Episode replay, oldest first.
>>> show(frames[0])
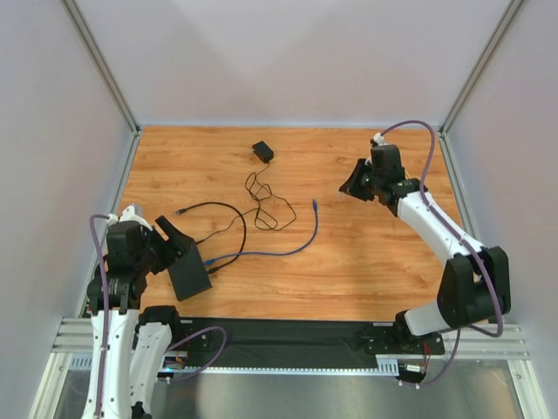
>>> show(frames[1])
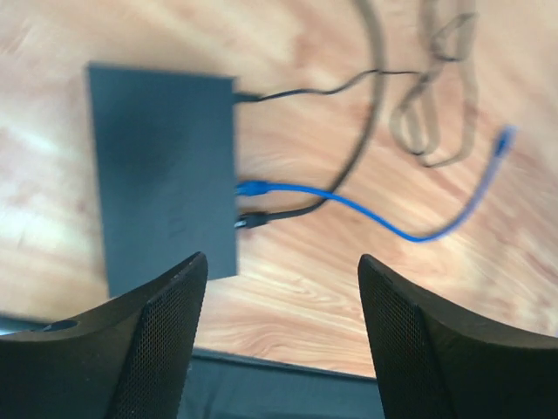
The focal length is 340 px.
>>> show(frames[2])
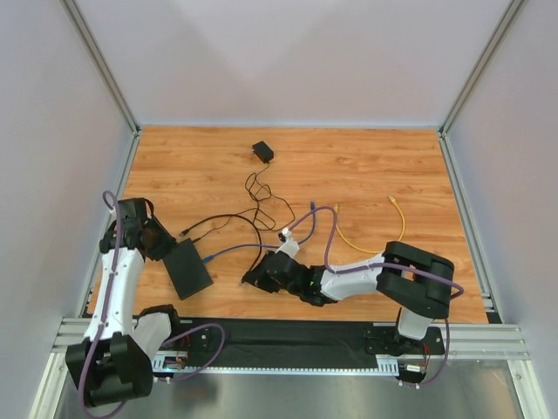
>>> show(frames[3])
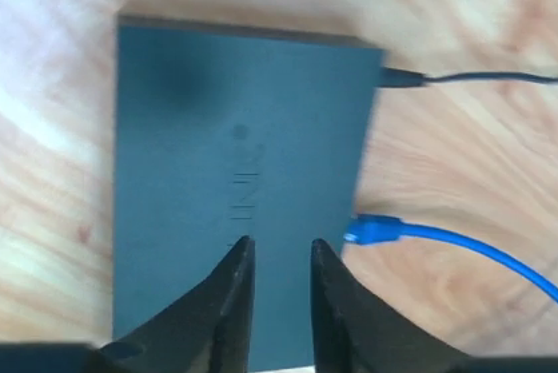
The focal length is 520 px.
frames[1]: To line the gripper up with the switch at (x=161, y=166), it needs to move 3.4 in left.
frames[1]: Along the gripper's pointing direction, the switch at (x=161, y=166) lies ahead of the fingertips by 3.9 in.
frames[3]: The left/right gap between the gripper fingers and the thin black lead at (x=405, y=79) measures 2.0 in right.
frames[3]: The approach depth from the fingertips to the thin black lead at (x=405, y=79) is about 3.6 in.
